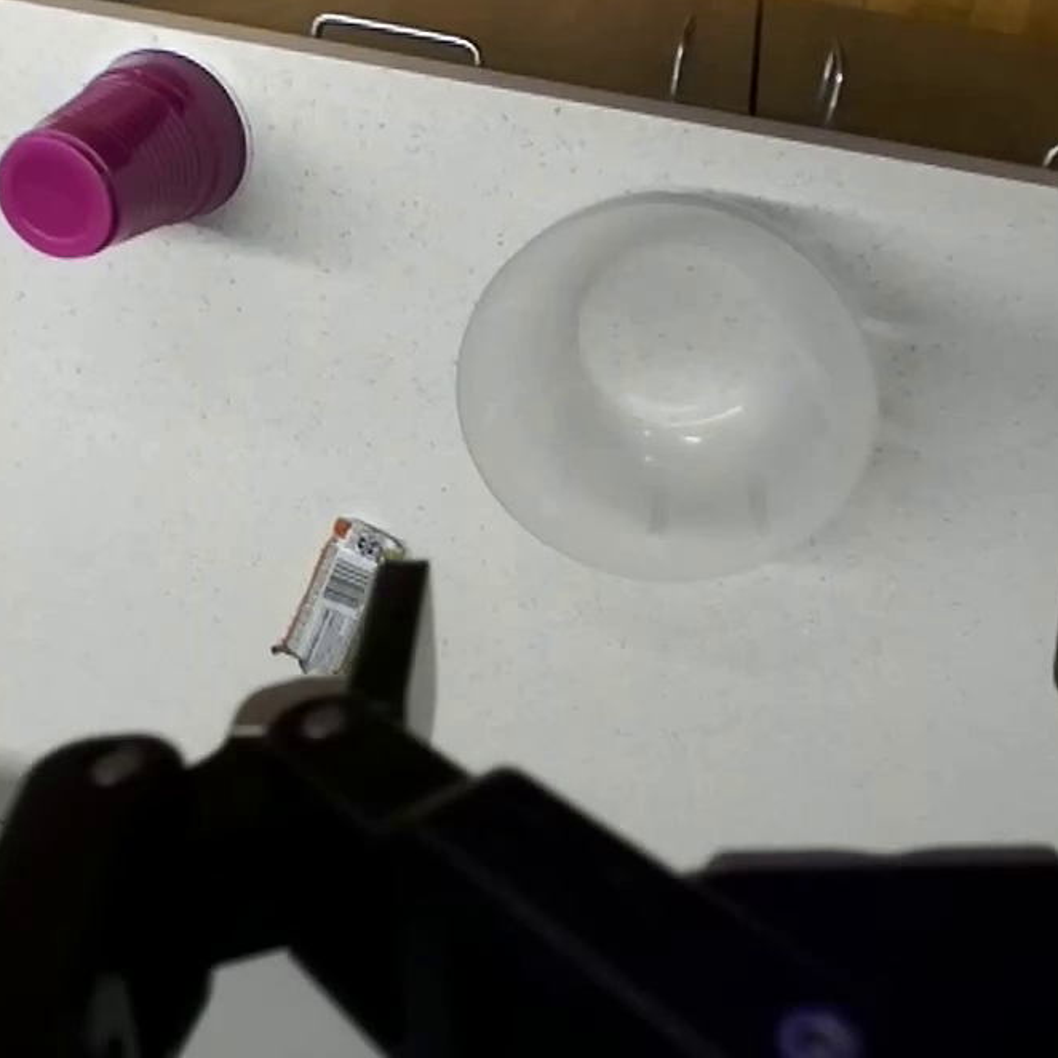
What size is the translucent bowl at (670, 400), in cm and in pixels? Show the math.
Real size ≈ 19.4 cm
Edge pixels: (485, 480), (842, 302)
Size in the image = √((842 - 485)² + (480 - 302)²) = 399 px
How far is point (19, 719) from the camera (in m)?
0.865
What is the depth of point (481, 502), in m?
0.700
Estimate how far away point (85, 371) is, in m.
0.706
